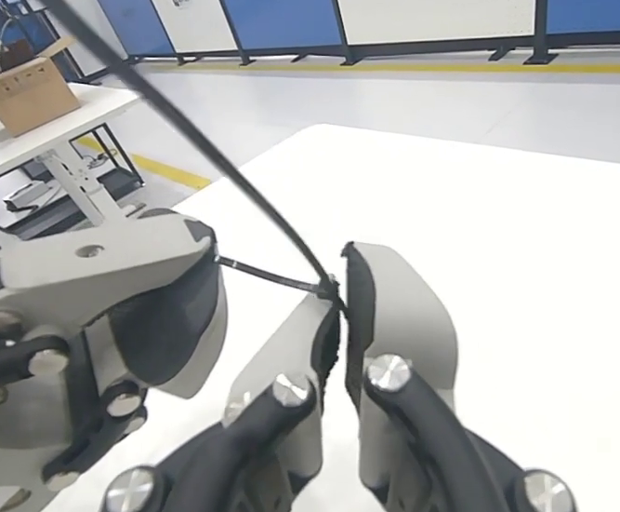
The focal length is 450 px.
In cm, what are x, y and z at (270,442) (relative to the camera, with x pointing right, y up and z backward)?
(-0.6, -3.5, -7.6)

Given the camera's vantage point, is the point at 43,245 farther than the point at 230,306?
No

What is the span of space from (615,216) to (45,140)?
1.453m

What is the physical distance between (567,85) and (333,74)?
1.471 metres

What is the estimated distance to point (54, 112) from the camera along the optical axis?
1509mm

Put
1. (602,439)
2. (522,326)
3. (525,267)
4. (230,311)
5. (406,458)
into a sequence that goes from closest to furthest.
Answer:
(406,458), (602,439), (522,326), (525,267), (230,311)

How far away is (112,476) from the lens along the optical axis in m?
0.295

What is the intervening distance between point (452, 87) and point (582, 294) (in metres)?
2.164

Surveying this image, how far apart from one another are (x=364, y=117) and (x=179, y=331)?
2.281 m

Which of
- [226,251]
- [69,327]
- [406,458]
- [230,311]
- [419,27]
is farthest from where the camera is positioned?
[419,27]

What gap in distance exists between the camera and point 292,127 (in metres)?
2.432

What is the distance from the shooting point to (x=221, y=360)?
0.352m

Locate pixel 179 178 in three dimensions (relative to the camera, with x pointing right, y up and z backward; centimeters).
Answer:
(-65.0, 39.8, -232.9)

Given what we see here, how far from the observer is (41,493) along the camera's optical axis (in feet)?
0.429

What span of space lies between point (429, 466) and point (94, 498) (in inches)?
11.83

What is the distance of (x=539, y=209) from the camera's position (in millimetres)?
368

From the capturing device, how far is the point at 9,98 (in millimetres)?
1433

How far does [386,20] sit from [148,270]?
297.7 centimetres

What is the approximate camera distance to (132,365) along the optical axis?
0.118 meters

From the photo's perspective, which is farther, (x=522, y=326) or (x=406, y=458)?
(x=522, y=326)

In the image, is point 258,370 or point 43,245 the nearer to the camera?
point 258,370

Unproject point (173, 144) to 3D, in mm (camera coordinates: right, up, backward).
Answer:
(-805, 676, -2754)

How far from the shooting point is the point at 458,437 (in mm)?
68
